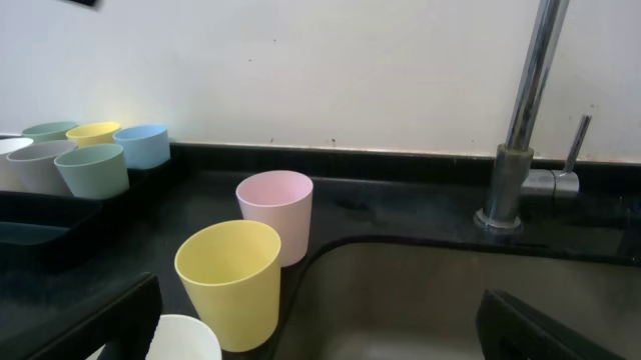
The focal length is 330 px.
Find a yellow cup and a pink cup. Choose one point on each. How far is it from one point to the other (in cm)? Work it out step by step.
Yellow cup: at (227, 264), depth ≈ 28.1 cm
Pink cup: at (274, 191), depth ≈ 37.2 cm
Offset in the image plane ≈ 6.7 cm
Depth offset = 37.2 − 28.1 = 9.1 cm
Total distance = √(offset in the image plane² + depth offset²) = √(6.7² + 9.1²) = 11.3 cm
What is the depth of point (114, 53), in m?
0.52
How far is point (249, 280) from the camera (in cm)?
22.3
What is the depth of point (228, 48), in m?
0.48
